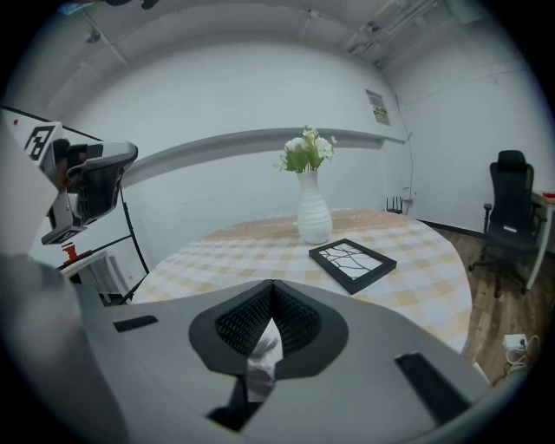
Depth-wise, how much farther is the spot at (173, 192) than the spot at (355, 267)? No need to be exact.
Looks like 84 cm.

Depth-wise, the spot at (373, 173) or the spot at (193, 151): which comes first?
Closer: the spot at (193, 151)

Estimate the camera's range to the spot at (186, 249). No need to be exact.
That's 52 cm.

